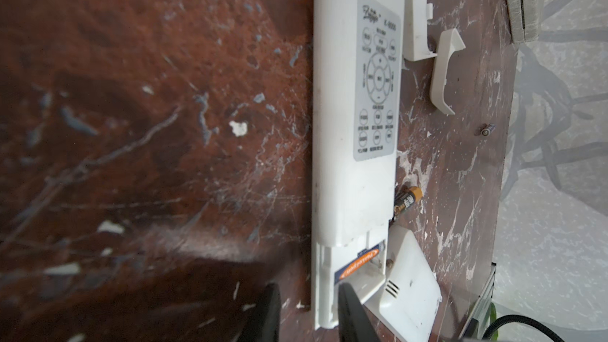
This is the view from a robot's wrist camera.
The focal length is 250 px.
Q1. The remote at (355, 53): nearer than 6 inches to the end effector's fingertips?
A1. Yes.

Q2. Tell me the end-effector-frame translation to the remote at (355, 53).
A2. 0.7 inches to the right, 3.1 inches up, 1.5 inches forward.

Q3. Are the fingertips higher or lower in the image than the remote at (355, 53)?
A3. Lower.

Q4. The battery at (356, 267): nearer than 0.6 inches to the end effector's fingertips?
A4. No.

